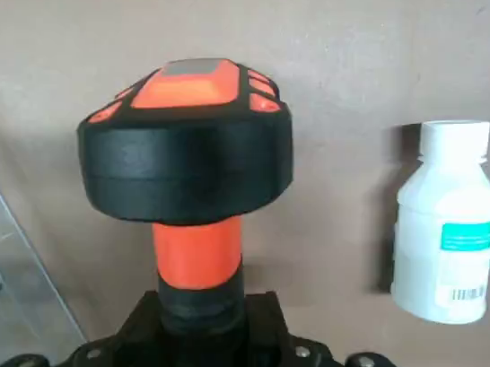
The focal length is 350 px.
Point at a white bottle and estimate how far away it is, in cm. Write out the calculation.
Pixel: (450, 204)
Edge pixels: (441, 322), (455, 120)
Apparent size = √((455 - 441)² + (322 - 120)²) = 202 px
True size ≈ 10.0 cm
Depth = focal length · true size / apparent size = 350 · 10.0 / 202 = 17.3 cm
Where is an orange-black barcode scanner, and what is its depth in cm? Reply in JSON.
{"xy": [187, 152], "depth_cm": 7.5}
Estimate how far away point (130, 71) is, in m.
0.186
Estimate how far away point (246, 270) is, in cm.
21.5
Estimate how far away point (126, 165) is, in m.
0.078
